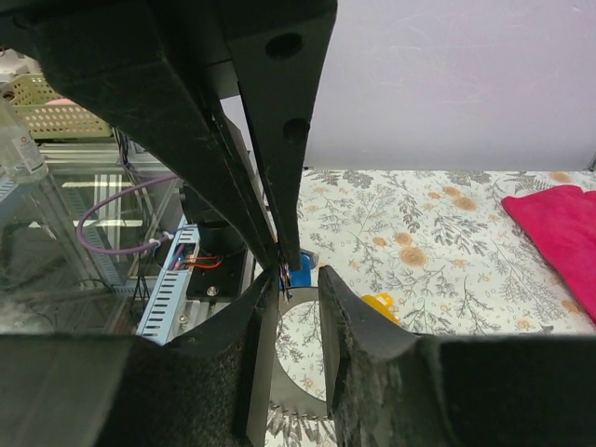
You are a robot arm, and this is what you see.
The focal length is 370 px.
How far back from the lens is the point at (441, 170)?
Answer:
About 73.1 cm.
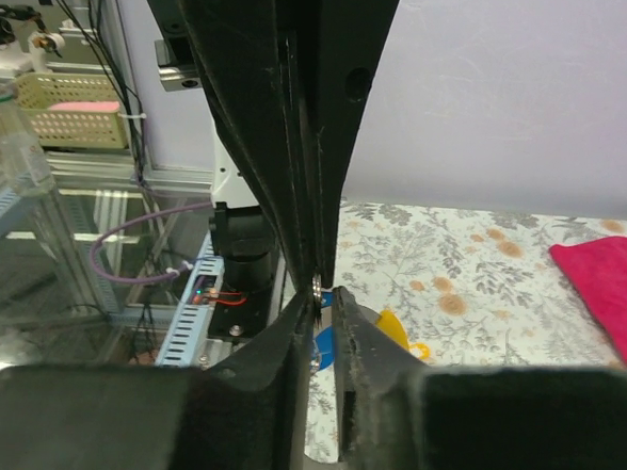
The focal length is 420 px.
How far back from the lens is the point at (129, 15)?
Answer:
About 65.0 cm.
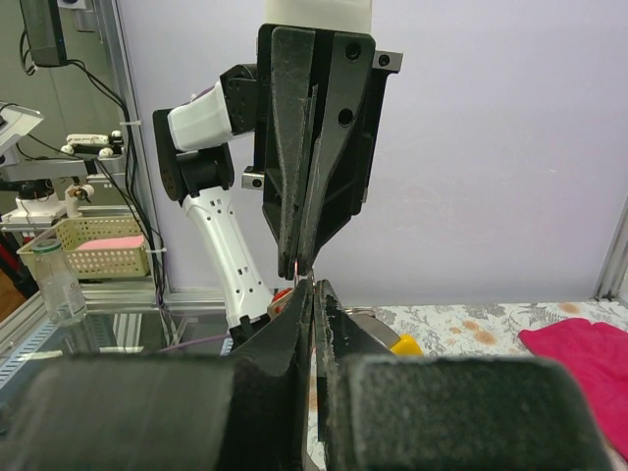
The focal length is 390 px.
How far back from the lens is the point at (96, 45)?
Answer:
About 65.7 cm.
